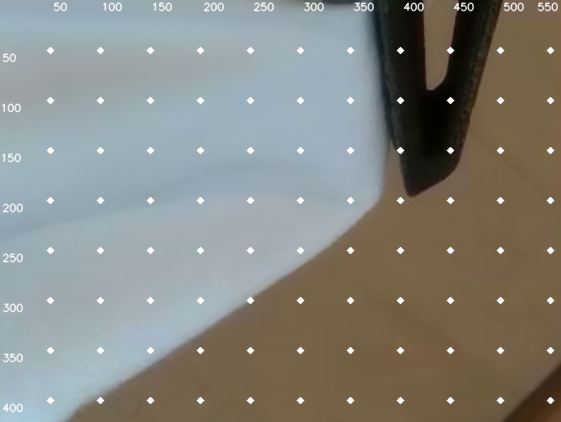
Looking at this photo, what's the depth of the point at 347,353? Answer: That's 96.2 cm.
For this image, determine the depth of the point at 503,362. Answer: I'd estimate 96.7 cm.
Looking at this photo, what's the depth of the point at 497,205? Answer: I'd estimate 89.7 cm.
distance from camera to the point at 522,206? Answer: 89.8 cm, roughly.
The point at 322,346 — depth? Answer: I'd estimate 95.8 cm.
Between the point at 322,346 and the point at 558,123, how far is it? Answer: My estimate is 34.2 cm.
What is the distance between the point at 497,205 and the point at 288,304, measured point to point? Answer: They're about 23.9 cm apart.
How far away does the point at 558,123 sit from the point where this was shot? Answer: I'd say 86.5 cm.
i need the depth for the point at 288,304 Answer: Approximately 94.0 cm.
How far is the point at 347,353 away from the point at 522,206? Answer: Roughly 24.4 cm.
